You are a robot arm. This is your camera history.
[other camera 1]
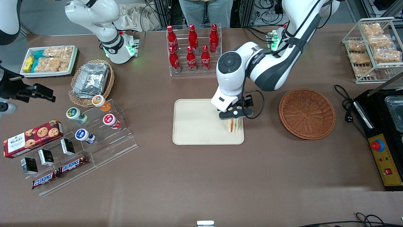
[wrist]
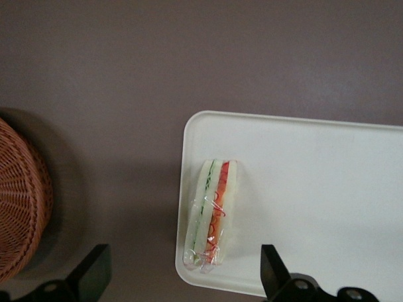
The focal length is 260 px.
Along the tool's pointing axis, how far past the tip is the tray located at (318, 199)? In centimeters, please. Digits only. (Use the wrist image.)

19.3

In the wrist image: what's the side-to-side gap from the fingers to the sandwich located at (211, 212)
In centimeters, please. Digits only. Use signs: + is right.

+0.9

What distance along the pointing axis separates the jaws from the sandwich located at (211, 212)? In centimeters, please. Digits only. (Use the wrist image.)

18.1

